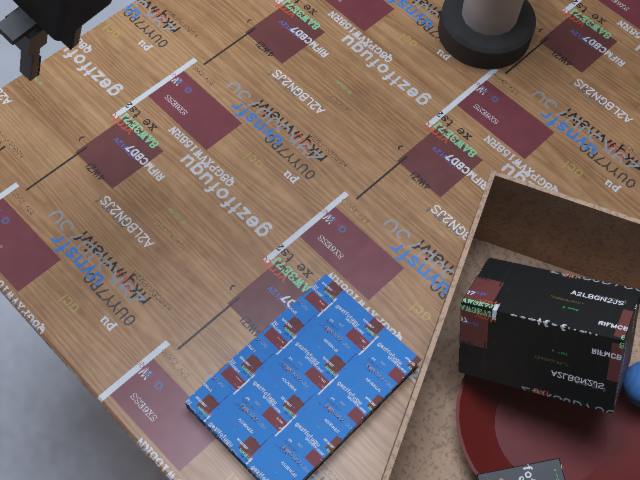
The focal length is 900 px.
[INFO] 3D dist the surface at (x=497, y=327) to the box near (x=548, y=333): 4.3 centimeters
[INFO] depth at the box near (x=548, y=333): 72.8 centimeters
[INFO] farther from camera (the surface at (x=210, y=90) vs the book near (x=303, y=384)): The surface at (x=210, y=90)
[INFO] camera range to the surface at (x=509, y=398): 82.8 centimeters
